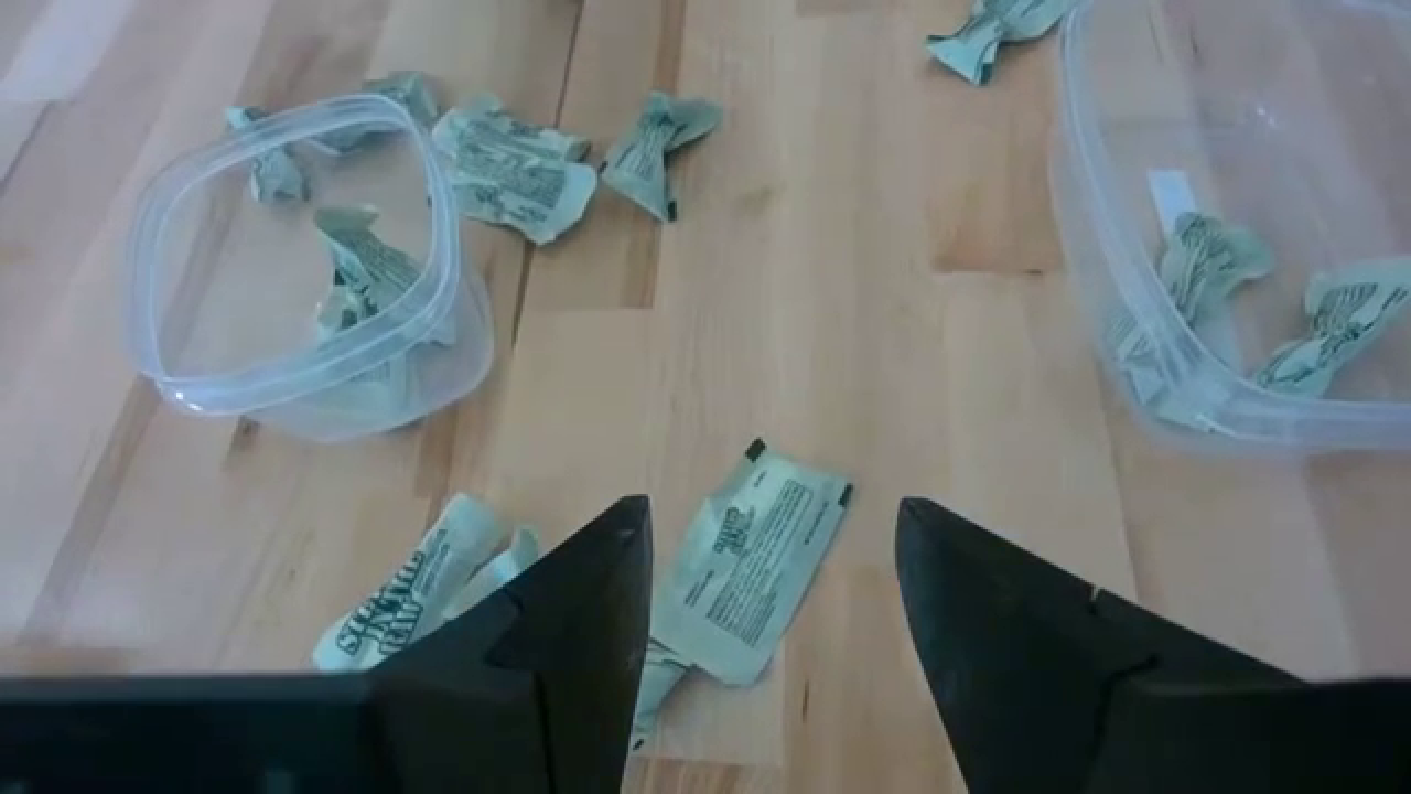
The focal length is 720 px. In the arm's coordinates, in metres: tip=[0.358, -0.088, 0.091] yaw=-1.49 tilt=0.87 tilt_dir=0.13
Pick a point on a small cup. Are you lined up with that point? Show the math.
Small cup: at (309, 265)
Where the gripper would land, going straight down: (771, 638)
Offset right in the picture ≈ -0.157 m
Offset up in the picture ≈ 0.128 m
Picture right, in the arm's axes = (cos(yaw), sin(yaw)) = (cos(-1.49), sin(-1.49)) = (0.081, -0.997)
Picture up, in the arm's axes = (-sin(yaw), cos(yaw)) = (0.997, 0.081)
Move = offset right × picture right + offset up × picture up = -0.157 × (0.081, -0.997) + 0.128 × (0.997, 0.081) = (0.115, 0.167) m
Goal = tip + move = (0.358, -0.088) + (0.115, 0.167) = (0.473, 0.079) m
Length of the move = √(0.115² + 0.167²) = 0.203 m
Lined up (within 0.02 m)? 0.203 ≥ 0.02, so no
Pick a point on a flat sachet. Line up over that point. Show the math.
Flat sachet: at (750, 563)
Where the gripper would land, going straight down: (771, 638)
Offset right in the picture ≈ -0.005 m
Offset up in the picture ≈ 0.018 m
Picture right, in the arm's axes = (cos(yaw), sin(yaw)) = (cos(-1.49), sin(-1.49)) = (0.081, -0.997)
Picture up, in the arm's axes = (-sin(yaw), cos(yaw)) = (0.997, 0.081)
Move = offset right × picture right + offset up × picture up = -0.005 × (0.081, -0.997) + 0.018 × (0.997, 0.081) = (0.018, 0.006) m
Goal = tip + move = (0.358, -0.088) + (0.018, 0.006) = (0.376, -0.082) m
Length of the move = √(0.018² + 0.006²) = 0.019 m
Lined up before moving (within 0.02 m)? 0.019 < 0.02, so yes
